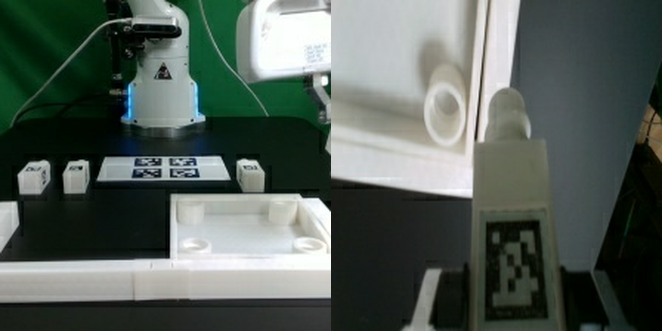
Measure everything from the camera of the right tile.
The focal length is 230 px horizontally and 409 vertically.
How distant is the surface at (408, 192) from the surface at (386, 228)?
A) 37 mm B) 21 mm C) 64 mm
A
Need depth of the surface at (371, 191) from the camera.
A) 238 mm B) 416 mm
A
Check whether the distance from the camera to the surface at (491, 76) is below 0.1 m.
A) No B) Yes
A
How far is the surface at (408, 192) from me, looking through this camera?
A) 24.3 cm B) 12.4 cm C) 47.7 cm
A
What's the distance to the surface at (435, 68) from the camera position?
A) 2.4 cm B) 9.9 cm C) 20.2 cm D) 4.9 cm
C
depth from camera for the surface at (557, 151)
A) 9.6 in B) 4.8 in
A
